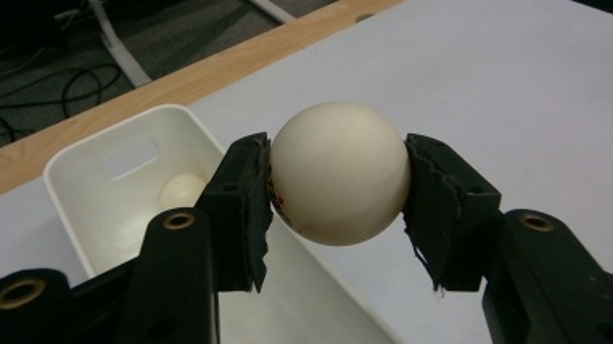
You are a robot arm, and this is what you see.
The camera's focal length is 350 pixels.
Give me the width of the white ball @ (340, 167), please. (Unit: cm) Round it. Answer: 4 cm wide.
